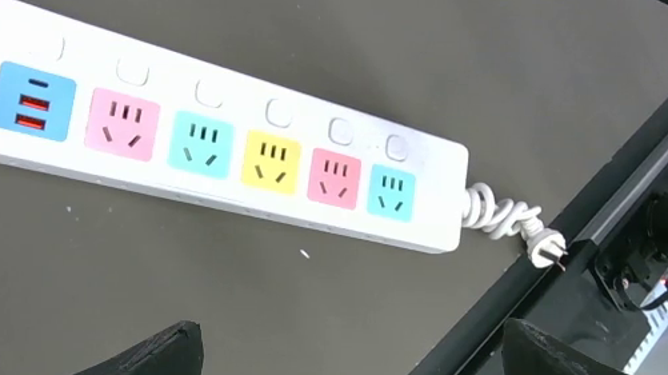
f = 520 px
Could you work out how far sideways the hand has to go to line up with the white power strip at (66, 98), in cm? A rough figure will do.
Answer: 15 cm left
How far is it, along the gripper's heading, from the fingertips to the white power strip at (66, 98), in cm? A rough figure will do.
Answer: 15 cm
